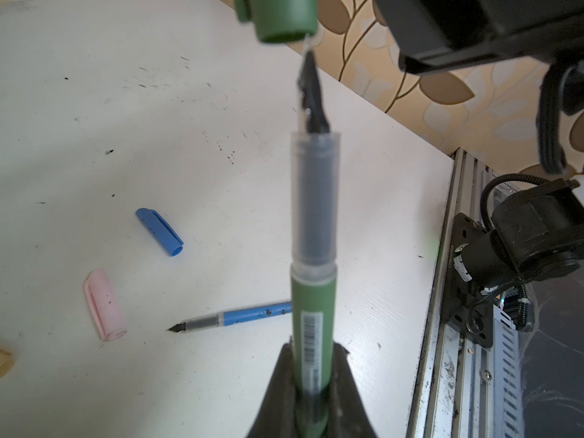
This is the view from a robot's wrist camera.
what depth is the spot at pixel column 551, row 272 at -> 9.3 inches.
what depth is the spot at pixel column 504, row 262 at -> 11.0 inches.
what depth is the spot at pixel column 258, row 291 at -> 10.3 inches.
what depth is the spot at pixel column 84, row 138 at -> 11.9 inches.
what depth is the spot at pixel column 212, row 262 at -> 10.4 inches.
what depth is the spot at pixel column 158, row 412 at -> 7.8 inches.
